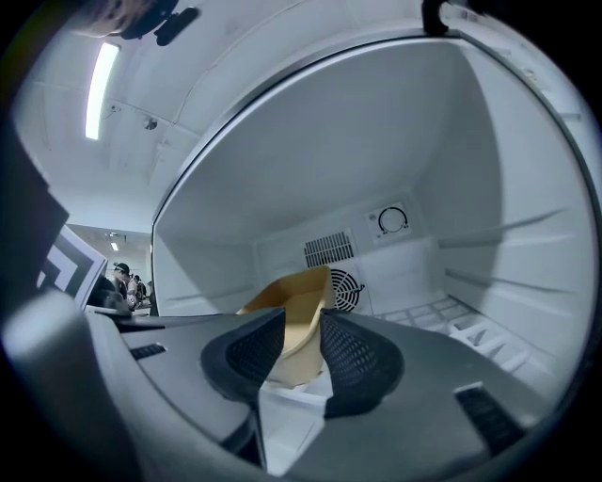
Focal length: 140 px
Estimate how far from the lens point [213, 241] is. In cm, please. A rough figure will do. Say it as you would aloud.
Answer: Twenty-three centimetres
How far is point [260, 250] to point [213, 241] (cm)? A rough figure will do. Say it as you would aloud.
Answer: Eleven centimetres
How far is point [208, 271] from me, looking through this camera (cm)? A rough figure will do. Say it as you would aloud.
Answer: Twenty-two centimetres
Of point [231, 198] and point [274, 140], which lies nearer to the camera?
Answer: Point [274, 140]
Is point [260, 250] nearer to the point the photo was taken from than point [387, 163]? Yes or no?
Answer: No
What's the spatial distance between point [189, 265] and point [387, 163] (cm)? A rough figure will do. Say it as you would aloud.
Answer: Thirty centimetres
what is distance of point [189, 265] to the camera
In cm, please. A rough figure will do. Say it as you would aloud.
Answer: Nineteen centimetres
